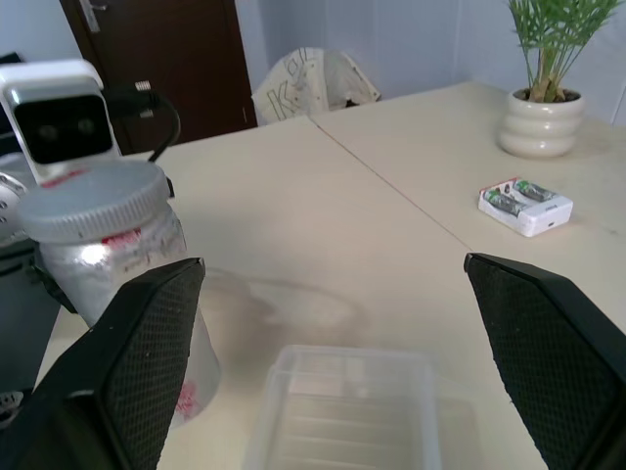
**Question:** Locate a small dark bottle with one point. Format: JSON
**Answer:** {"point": null}

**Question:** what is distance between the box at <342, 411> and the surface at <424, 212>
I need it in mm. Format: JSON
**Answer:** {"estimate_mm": 263}

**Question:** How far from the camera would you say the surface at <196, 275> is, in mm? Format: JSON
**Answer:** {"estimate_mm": 100}

